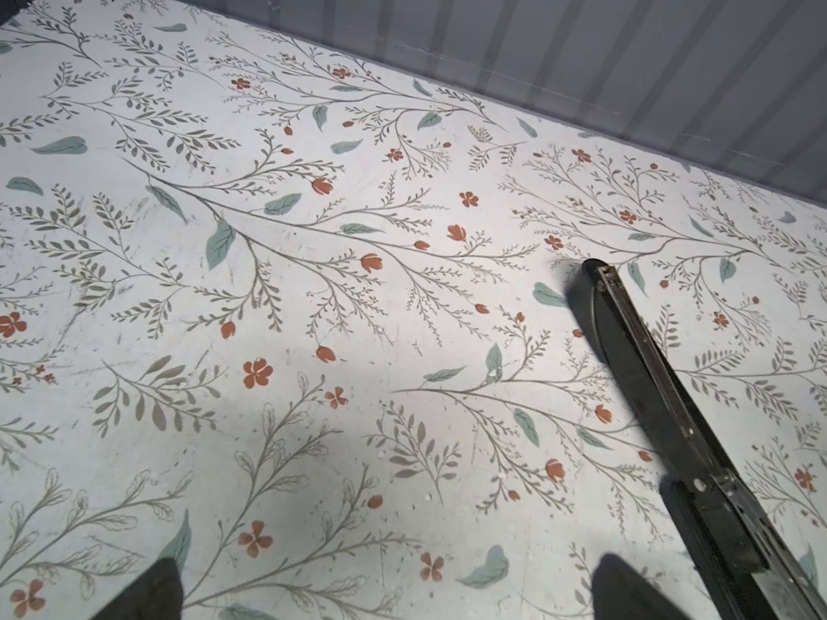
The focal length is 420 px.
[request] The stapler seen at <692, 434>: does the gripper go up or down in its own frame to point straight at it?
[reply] Down.
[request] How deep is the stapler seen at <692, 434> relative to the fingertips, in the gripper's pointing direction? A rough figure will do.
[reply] Around 12 centimeters.
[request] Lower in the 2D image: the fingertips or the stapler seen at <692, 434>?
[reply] The fingertips.
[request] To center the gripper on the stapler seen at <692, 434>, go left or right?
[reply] Right.
